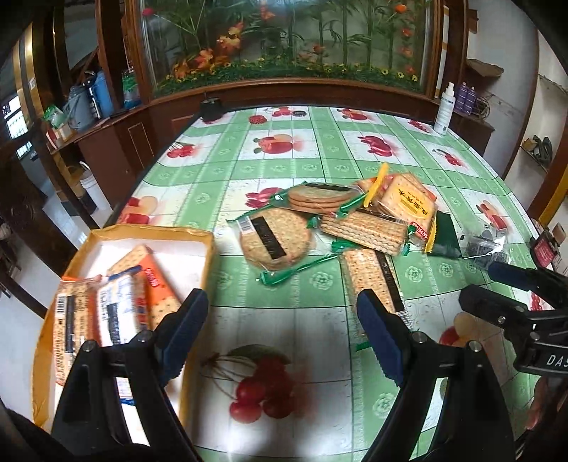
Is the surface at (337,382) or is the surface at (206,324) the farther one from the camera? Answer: the surface at (206,324)
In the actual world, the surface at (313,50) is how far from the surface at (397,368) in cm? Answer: 136.2 cm
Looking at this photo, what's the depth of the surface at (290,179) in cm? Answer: 30.8 cm
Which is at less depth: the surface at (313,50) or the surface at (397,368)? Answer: the surface at (397,368)
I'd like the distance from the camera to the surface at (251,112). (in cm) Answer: 52.2 cm
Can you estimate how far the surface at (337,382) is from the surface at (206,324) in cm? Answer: 12.3 cm
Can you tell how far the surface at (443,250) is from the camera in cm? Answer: 20.7 cm
